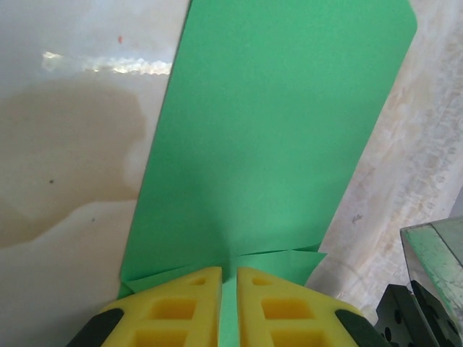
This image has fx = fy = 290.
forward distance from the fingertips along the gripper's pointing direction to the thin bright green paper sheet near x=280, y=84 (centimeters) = 1.7
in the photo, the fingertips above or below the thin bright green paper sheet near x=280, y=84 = below
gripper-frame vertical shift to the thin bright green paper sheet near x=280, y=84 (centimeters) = 5.9 up
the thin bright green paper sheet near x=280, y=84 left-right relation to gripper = right
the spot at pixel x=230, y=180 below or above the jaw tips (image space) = above
